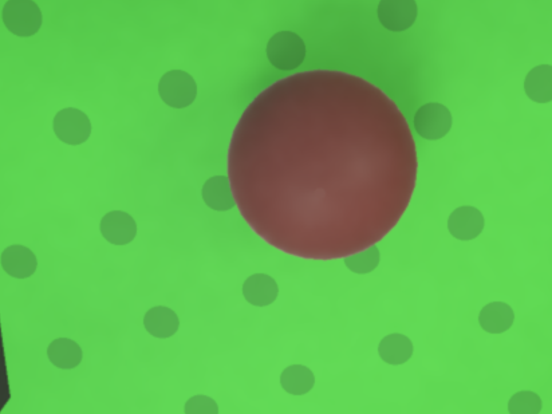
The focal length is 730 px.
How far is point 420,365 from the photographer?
0.666 ft

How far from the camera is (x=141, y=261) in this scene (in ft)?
0.66

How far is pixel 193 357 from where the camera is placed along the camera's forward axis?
20.8 centimetres

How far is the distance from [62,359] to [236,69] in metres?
0.10

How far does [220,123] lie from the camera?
0.19 m

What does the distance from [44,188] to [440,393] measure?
0.396 ft

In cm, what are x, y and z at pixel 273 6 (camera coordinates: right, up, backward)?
(-0.1, 4.9, -17.6)

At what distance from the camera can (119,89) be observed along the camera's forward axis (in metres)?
0.19

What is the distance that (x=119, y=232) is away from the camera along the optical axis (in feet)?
0.65

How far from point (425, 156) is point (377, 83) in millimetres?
22

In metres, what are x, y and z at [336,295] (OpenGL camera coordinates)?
(0.017, -0.024, -0.199)

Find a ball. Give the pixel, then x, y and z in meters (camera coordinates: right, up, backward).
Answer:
[322,165], at (0.009, 0.008, -0.144)

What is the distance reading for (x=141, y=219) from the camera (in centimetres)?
19.6

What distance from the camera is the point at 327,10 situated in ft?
0.57
